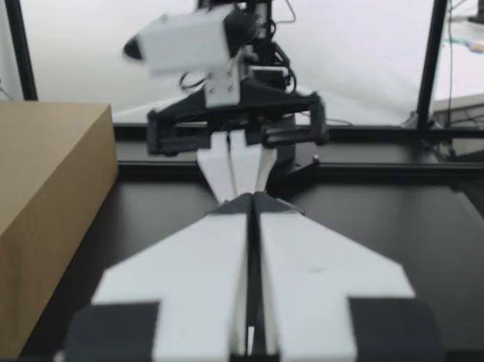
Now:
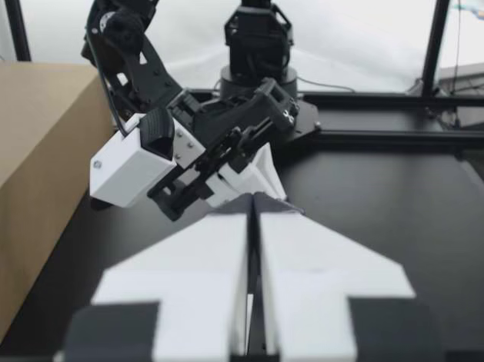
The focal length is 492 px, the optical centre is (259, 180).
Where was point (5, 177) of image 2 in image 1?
[14, 214]
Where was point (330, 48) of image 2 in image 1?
[327, 83]
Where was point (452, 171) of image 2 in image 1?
[448, 202]
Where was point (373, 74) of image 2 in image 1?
[369, 107]
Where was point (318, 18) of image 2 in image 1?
[315, 55]
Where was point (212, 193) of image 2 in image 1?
hidden
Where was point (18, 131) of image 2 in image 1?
[26, 168]
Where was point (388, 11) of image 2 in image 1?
[382, 47]
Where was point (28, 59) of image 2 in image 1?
[35, 99]
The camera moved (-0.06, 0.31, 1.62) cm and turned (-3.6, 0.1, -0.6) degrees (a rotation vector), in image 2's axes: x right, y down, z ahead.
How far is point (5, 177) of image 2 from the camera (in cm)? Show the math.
Same point in image 1: (14, 214)
Lens distortion: small
With the camera's turn undone = (14, 214) rotated by (3.6, -0.1, 0.6) degrees = (13, 180)
Parallax in x = 13 - 5 = 8 px, too small to triangulate
Depth ≈ 43.5 cm
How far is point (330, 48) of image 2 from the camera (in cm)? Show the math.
Same point in image 1: (327, 83)
Lens distortion: small
With the camera's turn undone = (327, 83) rotated by (3.6, -0.1, 0.6) degrees = (328, 51)
Parallax in y = 51 - 48 = 3 px, too small to triangulate
Depth ≈ 95.7 cm
